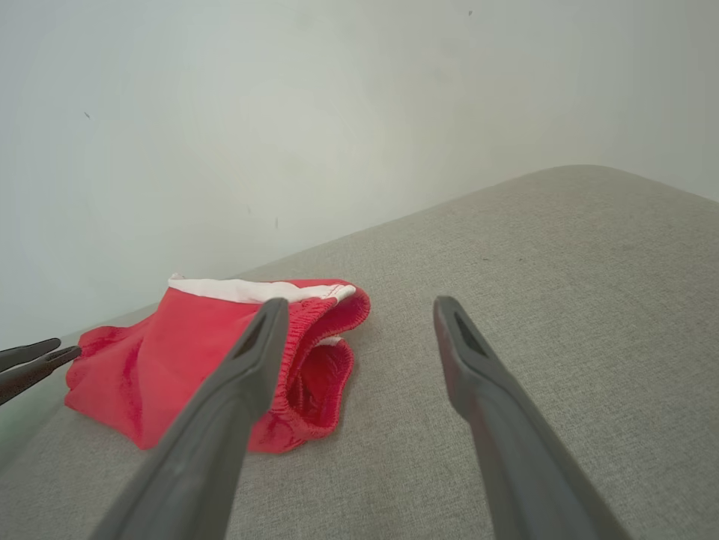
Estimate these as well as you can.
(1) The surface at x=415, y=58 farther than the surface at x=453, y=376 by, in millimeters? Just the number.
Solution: 433
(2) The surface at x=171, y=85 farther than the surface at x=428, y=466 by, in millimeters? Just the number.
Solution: 325
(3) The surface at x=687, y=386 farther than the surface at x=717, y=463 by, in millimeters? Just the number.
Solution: 29
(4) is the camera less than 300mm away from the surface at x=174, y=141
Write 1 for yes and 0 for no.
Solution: 0
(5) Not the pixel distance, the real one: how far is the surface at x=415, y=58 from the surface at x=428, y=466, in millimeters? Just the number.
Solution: 526
